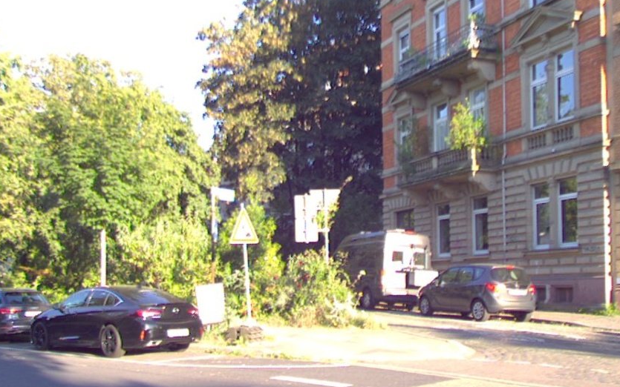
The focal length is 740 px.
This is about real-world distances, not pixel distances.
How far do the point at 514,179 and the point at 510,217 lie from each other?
124 centimetres

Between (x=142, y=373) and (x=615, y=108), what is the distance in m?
16.1

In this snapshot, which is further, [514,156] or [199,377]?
[514,156]

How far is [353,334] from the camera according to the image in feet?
51.8

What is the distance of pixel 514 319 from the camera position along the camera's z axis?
1807 centimetres

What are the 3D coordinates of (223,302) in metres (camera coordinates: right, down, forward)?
(-1.97, 2.43, 16.80)

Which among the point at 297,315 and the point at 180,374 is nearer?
the point at 180,374

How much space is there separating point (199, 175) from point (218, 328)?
55.1ft

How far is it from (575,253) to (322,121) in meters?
17.1

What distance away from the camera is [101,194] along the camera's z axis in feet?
63.2

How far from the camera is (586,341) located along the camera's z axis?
13501mm

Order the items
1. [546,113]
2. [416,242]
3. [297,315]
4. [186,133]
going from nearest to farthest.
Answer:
[297,315], [546,113], [416,242], [186,133]

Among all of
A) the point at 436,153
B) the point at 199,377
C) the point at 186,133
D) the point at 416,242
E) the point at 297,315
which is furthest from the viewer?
the point at 186,133

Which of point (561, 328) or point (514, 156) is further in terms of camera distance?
point (514, 156)

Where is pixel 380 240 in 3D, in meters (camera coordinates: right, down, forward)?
(2.42, 1.59, 25.48)

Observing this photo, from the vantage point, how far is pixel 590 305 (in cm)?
2122

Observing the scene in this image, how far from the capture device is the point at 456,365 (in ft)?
37.2

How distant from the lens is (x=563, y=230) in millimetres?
23068

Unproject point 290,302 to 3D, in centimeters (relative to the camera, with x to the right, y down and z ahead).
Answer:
(-53, 288, 1987)

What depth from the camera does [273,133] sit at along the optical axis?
3606cm

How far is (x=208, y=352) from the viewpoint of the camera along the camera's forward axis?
1365 cm

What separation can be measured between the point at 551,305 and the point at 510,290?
9.32 ft

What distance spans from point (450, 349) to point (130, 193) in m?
10.4
